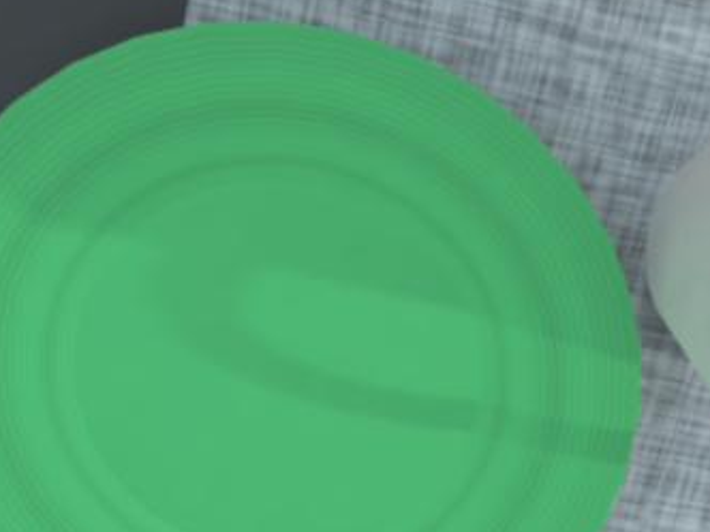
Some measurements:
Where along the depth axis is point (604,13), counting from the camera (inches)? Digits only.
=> 11.3
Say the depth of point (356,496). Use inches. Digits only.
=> 13.3
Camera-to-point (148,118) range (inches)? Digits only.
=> 11.6
